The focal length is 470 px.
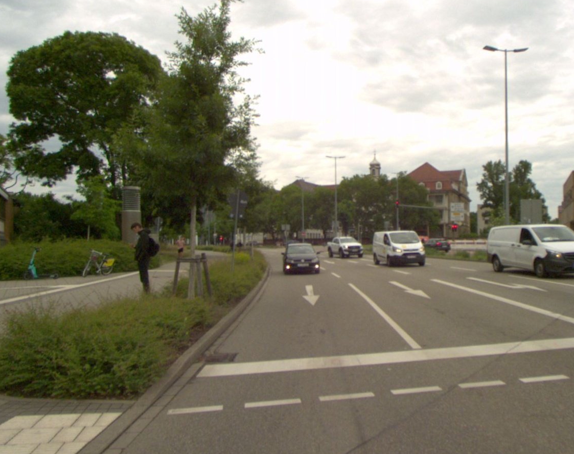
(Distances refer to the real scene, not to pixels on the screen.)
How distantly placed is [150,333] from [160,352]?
971 mm

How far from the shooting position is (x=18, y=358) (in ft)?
16.4

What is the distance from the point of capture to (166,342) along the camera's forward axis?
5.92 meters

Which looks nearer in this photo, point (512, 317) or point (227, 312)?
point (512, 317)

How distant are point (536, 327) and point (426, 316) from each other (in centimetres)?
222

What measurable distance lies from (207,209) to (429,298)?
125ft

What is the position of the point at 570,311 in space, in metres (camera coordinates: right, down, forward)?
(5.83, 1.72, 8.94)

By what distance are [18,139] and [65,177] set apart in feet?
29.2

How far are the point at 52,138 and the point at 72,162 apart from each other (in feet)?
14.0

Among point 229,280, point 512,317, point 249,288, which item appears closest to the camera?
point 512,317

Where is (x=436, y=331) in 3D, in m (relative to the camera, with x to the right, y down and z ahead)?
(2.59, 1.77, 7.64)

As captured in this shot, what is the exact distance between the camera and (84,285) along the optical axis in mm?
17075

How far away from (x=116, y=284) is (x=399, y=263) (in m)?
15.9

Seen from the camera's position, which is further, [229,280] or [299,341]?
[229,280]

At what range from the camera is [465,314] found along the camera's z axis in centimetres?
895

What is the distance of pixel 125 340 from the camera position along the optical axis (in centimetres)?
538

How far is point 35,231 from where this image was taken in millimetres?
40650

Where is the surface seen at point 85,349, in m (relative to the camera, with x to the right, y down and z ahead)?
(-2.11, 1.31, 5.13)

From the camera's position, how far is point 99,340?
579cm

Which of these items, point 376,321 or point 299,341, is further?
point 376,321

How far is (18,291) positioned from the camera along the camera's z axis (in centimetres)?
1522

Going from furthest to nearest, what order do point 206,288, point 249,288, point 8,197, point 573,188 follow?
point 573,188 > point 8,197 > point 249,288 > point 206,288

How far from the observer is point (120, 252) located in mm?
22409
